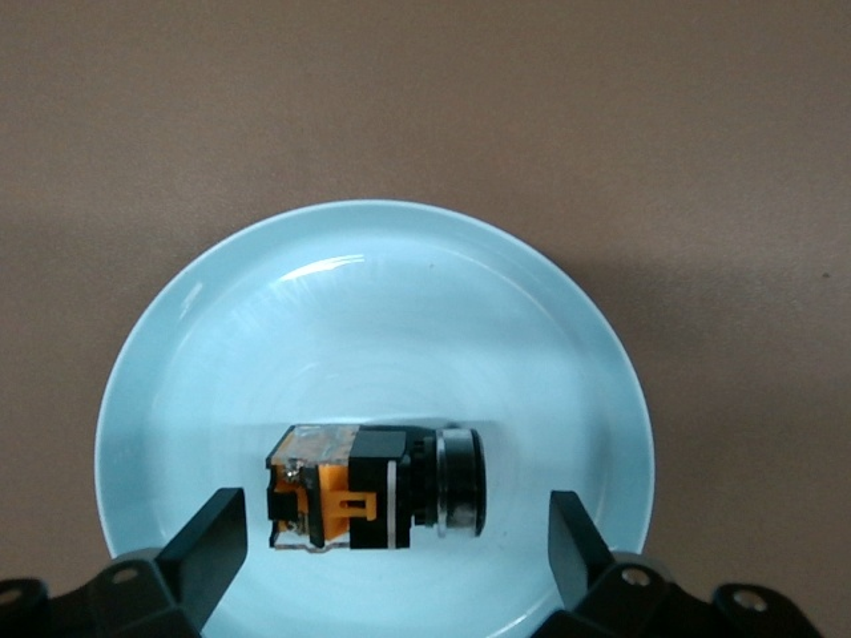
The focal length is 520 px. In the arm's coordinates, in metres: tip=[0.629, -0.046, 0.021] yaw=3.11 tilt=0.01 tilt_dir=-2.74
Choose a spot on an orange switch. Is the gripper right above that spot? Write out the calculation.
Orange switch: at (375, 487)
Spot straight below the gripper: (397, 519)
Offset right in the picture ≈ -0.005 m
Offset up in the picture ≈ 0.015 m
Picture right, in the arm's axes = (cos(yaw), sin(yaw)) = (cos(3.11), sin(3.11)) = (-1.000, 0.032)
Picture up, in the arm's axes = (-sin(yaw), cos(yaw)) = (-0.032, -1.000)
Move = offset right · picture right + offset up · picture up = -0.005 · (-1.000, 0.032) + 0.015 · (-0.032, -1.000) = (0.005, -0.015) m
Goal = tip + move = (0.629, -0.046) + (0.005, -0.015) = (0.634, -0.061) m
Length of the move = √(0.005² + (-0.015)²) = 0.016 m
Lined up (within 0.02 m)? 0.016 < 0.02, so yes
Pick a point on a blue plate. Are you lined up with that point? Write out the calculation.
Blue plate: at (173, 360)
Spot straight below the gripper: (397, 519)
Offset right in the picture ≈ -0.076 m
Offset up in the picture ≈ 0.051 m
Picture right, in the arm's axes = (cos(yaw), sin(yaw)) = (cos(3.11), sin(3.11)) = (-1.000, 0.032)
Picture up, in the arm's axes = (-sin(yaw), cos(yaw)) = (-0.032, -1.000)
Move = offset right · picture right + offset up · picture up = -0.076 · (-1.000, 0.032) + 0.051 · (-0.032, -1.000) = (0.074, -0.053) m
Goal = tip + move = (0.629, -0.046) + (0.074, -0.053) = (0.703, -0.099) m
Length of the move = √(0.074² + (-0.053)²) = 0.091 m
Lined up (within 0.02 m)? 0.091 ≥ 0.02, so no
